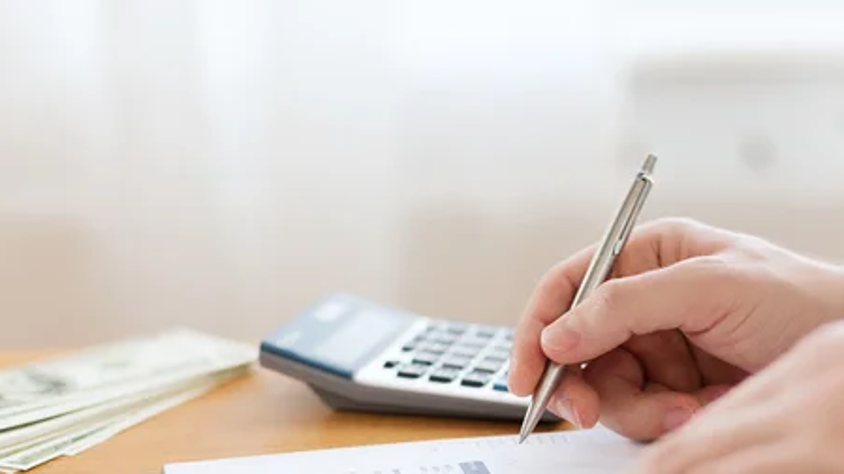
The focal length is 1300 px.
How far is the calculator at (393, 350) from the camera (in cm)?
80.5
